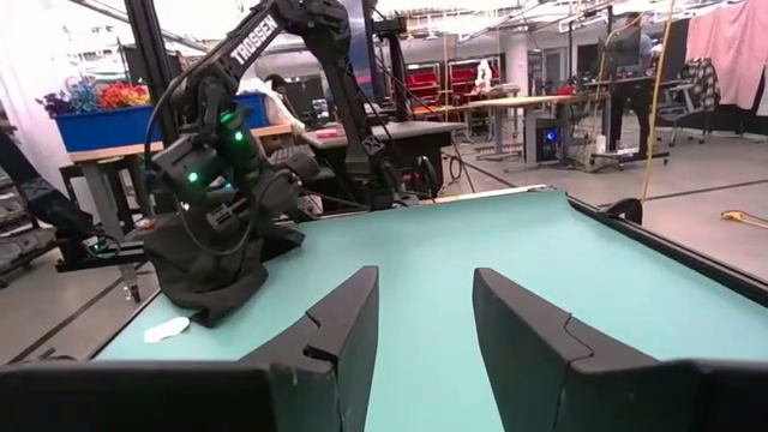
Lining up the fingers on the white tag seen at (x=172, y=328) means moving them 0.26 meters left and 0.22 meters down.
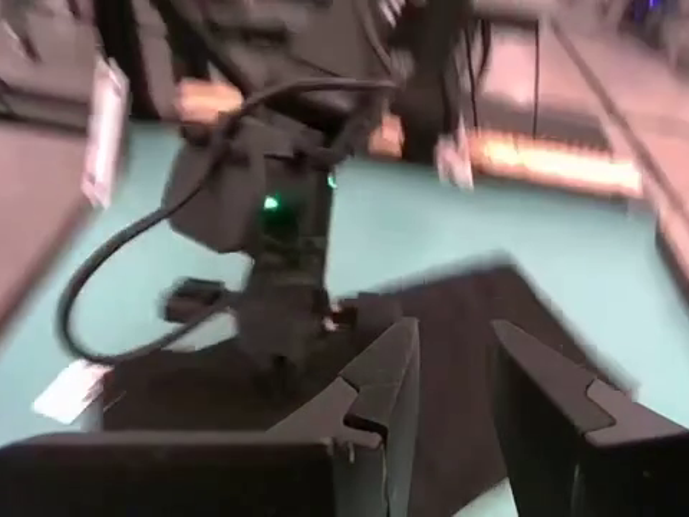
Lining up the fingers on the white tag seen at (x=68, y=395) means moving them 0.29 meters left and 0.18 meters down.
